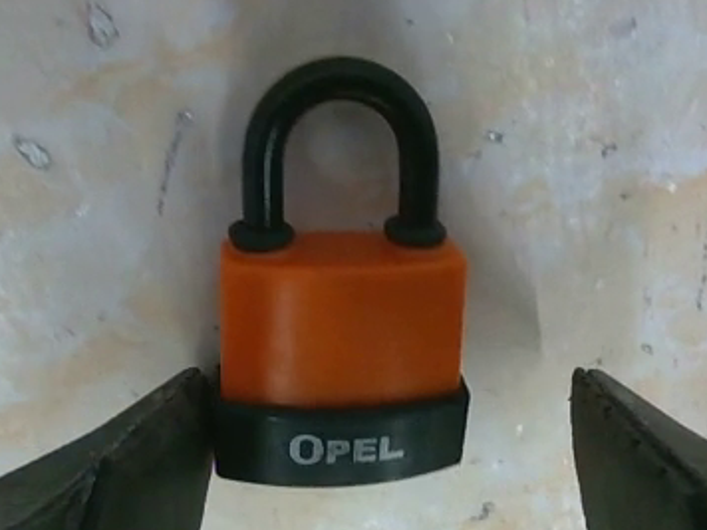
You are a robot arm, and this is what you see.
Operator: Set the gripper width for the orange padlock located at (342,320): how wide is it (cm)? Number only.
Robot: 4.1
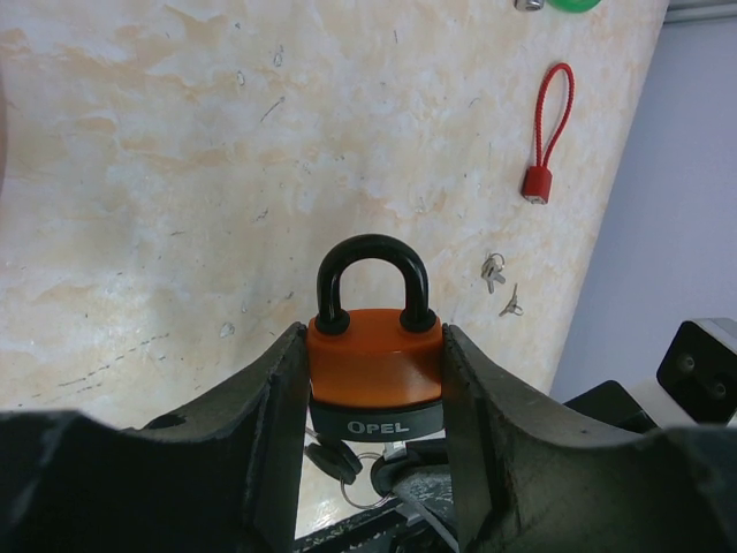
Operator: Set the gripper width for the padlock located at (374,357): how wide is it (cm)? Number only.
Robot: 4.0
